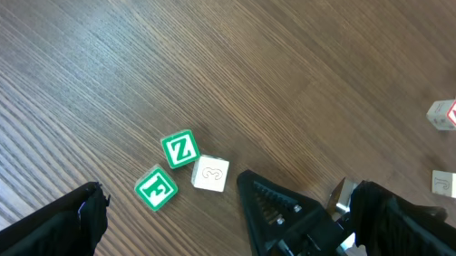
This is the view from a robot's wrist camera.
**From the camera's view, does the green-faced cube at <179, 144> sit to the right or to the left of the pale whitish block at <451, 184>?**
left

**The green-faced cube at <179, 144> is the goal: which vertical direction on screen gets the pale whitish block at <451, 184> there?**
up

